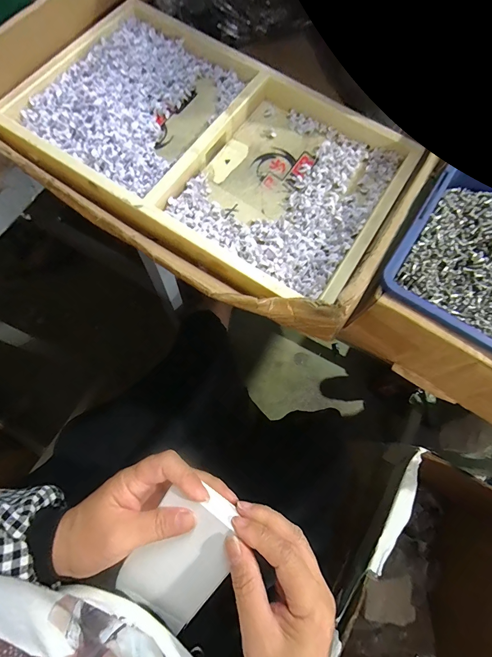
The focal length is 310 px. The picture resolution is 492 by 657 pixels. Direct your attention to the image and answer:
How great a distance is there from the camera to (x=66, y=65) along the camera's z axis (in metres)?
0.285

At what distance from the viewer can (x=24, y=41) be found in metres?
0.250

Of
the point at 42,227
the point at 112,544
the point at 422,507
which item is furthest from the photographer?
the point at 42,227

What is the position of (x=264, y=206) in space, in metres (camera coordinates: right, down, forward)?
(0.015, -0.105, 0.276)

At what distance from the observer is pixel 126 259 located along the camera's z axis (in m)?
1.228

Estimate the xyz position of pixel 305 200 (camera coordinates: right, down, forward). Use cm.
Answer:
(5.0, -10.8, 27.2)

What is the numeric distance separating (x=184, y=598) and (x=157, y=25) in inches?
20.39

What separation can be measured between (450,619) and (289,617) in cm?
67.6

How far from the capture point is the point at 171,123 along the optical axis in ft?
0.970

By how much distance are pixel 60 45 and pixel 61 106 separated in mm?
60

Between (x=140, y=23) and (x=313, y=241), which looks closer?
(x=313, y=241)

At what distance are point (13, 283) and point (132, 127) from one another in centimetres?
103.4

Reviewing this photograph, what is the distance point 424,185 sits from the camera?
0.236m

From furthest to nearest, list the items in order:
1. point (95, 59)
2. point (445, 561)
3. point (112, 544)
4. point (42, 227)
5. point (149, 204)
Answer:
point (42, 227) > point (445, 561) > point (95, 59) > point (149, 204) > point (112, 544)

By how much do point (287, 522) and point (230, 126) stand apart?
329 millimetres

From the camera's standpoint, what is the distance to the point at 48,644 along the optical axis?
14.9 centimetres

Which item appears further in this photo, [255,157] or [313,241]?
[255,157]

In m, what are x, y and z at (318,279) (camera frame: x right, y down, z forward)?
(0.056, -0.038, 0.251)

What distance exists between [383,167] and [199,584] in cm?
38.5

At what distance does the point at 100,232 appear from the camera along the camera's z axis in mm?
1142

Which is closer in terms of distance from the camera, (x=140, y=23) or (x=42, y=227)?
(x=140, y=23)

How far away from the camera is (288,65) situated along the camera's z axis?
35.3cm

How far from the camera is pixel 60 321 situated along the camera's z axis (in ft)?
3.666
